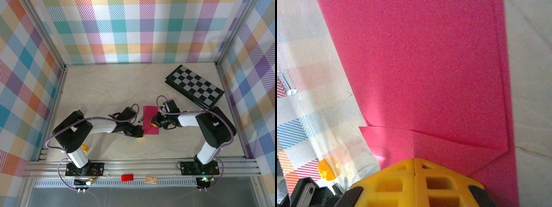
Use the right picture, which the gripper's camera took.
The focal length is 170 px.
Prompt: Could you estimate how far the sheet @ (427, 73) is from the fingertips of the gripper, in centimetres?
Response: 5.5 cm

